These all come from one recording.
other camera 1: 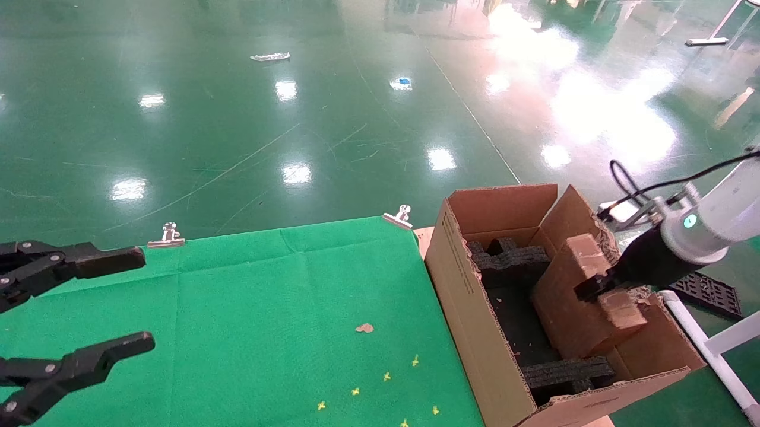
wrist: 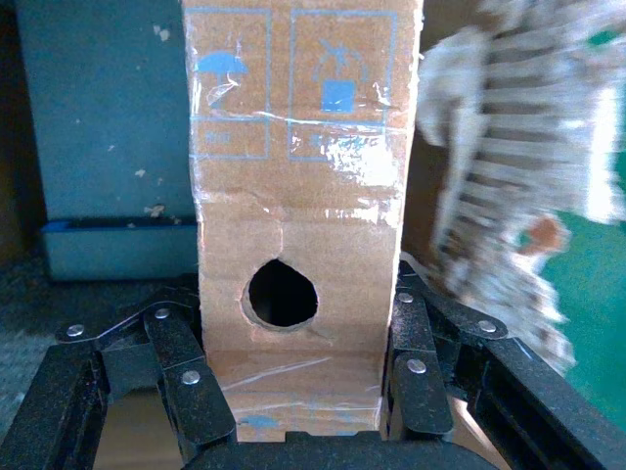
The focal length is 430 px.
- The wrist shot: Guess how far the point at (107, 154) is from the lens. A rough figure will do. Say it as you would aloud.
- twenty-nine centimetres
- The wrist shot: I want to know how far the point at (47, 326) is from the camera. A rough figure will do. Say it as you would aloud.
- twenty-six centimetres
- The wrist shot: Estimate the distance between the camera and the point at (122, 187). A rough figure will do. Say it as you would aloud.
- thirty centimetres
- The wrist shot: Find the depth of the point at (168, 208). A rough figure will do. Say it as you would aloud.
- thirty-two centimetres
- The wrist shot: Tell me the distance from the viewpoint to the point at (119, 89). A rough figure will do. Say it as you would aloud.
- twenty-eight centimetres
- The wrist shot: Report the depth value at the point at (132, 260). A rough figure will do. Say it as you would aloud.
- thirty-one centimetres
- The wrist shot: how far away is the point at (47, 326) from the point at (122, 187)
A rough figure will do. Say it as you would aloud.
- eleven centimetres
